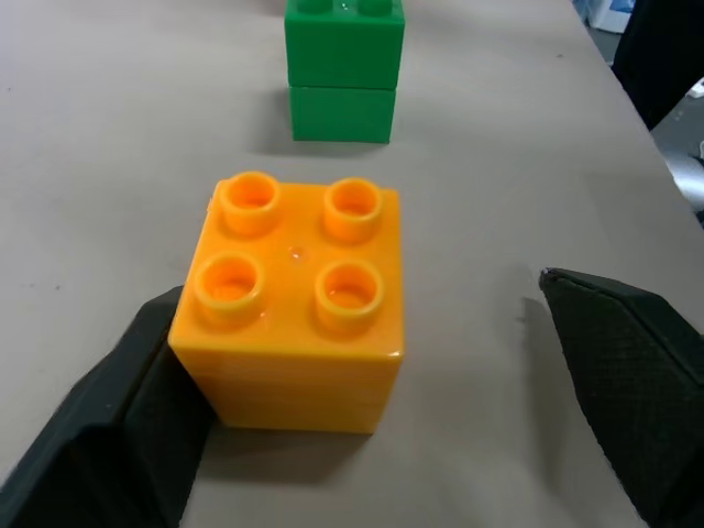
Q1. The surface at (364, 30) vs the surface at (462, 479): is the first one farther from the camera?
A1. Yes.

Q2. I need the depth offset of the surface at (635, 113) relative to the yellow-orange cube at (290, 314), please. I need it in millimeters. Number only.
A2. 92

Q3. how far apart the surface at (33, 216) and the yellow-orange cube at (290, 314)
I need it in millimeters. Number only.
A3. 86

Q4. is the surface at (87, 259) behind the surface at (13, 418) depth-wise
A4. Yes.

Q5. depth of the surface at (33, 216) relative to the surface at (122, 356), how much more
I need it in millimeters. Number only.
A5. 43

